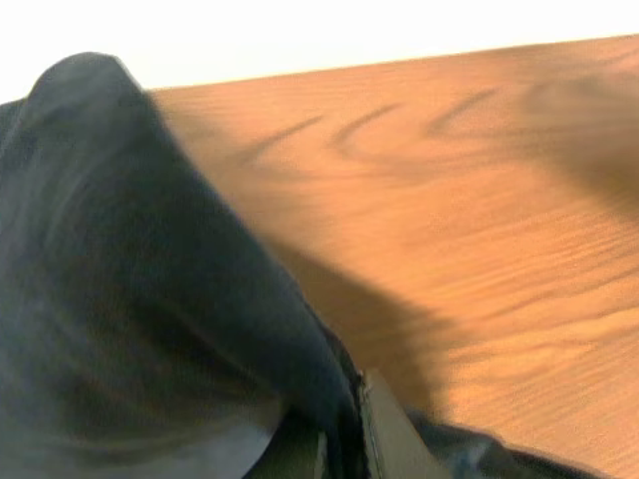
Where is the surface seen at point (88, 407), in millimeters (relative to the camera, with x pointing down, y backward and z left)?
(113, -297, 154)

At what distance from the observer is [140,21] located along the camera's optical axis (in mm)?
360

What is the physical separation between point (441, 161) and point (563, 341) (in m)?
0.200

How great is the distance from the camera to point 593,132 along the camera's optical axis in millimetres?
474

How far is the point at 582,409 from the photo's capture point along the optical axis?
335mm

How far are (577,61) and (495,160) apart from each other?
220 millimetres

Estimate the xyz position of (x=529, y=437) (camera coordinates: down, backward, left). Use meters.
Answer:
(0.152, -0.321, -0.161)

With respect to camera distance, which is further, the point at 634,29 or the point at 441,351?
the point at 634,29

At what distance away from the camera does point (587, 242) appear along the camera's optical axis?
0.406 m

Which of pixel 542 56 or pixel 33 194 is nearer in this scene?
pixel 33 194

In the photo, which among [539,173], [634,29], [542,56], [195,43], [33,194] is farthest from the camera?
[634,29]

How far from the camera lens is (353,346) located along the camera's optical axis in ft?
1.102

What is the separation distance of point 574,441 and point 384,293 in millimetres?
187

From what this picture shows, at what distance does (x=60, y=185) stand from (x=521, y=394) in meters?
0.403

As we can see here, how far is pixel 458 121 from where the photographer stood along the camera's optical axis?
45.2cm

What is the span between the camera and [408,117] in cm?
44.6

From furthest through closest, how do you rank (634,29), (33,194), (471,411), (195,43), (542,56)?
(634,29) → (542,56) → (195,43) → (33,194) → (471,411)

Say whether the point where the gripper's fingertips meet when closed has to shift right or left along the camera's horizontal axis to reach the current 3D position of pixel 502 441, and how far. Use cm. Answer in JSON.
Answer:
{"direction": "right", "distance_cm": 13.3}

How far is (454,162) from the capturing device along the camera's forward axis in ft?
1.402

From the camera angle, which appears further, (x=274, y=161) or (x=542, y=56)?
(x=542, y=56)

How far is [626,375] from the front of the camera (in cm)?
35.1

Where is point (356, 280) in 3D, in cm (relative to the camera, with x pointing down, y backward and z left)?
(3.4, -36.0, -3.1)

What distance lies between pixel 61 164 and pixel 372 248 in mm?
265

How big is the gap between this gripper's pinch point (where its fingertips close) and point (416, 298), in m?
0.276

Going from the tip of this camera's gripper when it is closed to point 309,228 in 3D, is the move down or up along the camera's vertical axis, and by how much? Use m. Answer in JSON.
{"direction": "up", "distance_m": 0.044}

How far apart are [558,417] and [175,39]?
0.448 metres

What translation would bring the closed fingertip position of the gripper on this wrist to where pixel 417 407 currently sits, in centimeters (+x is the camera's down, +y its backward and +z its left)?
(9.3, -22.6, -6.9)
